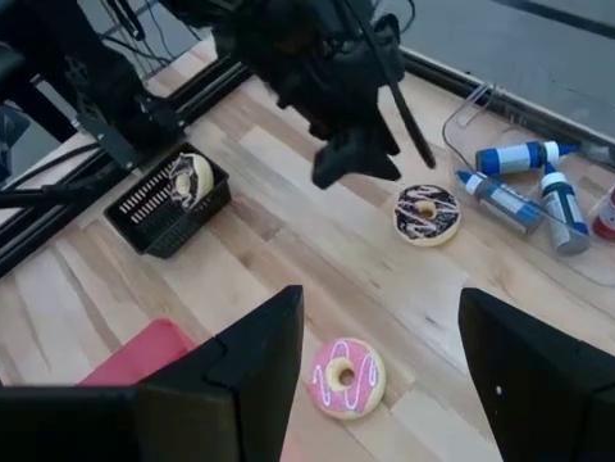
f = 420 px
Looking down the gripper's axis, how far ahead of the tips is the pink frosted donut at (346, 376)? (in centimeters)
approximately 26.5 centimetres
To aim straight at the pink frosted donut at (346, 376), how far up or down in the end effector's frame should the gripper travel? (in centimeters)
down: 24.3 centimetres
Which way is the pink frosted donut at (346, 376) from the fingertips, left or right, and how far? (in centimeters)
left: 0.8 centimetres
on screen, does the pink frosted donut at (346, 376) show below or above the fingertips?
below
